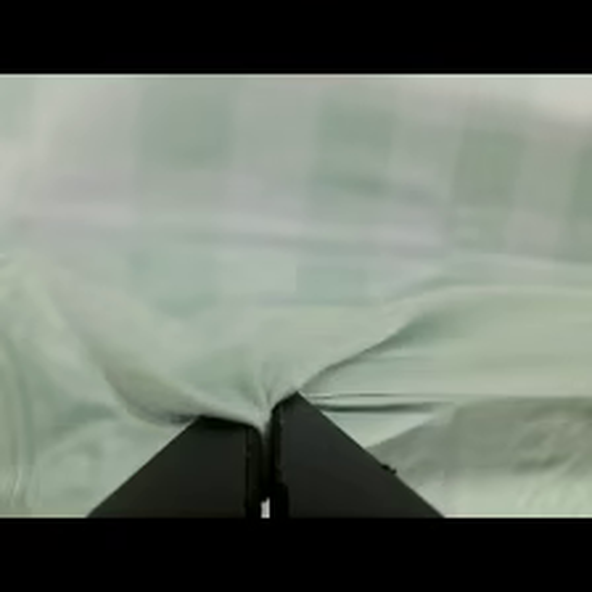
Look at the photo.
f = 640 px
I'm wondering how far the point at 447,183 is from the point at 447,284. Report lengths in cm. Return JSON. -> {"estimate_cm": 5.3}
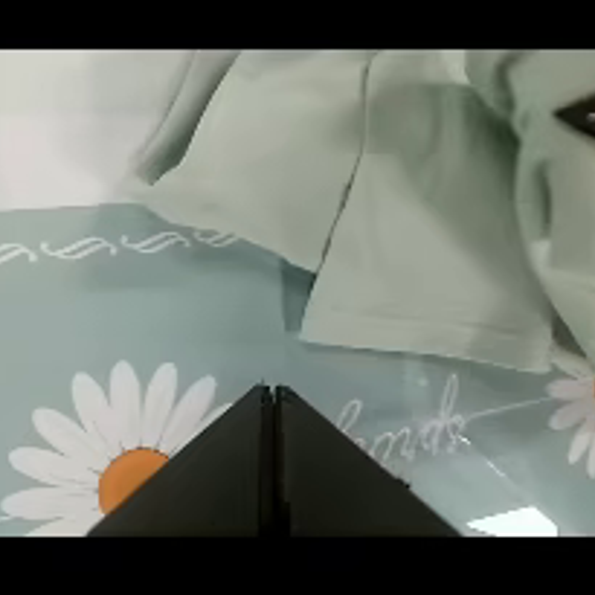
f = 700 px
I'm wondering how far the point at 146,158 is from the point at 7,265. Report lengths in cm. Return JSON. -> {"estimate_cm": 7.7}
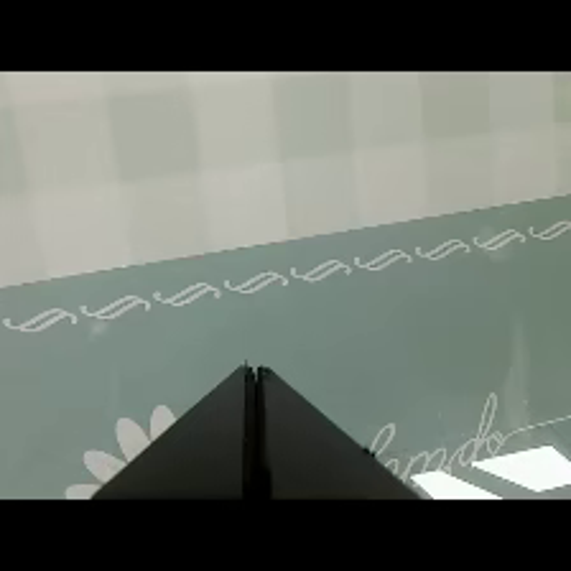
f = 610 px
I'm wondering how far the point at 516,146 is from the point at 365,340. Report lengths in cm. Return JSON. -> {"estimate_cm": 13.3}
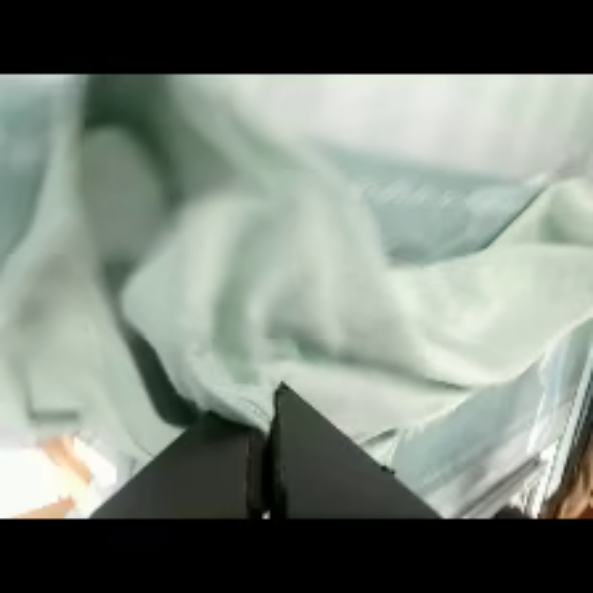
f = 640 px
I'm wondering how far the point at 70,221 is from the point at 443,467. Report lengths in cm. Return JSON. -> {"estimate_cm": 44.6}
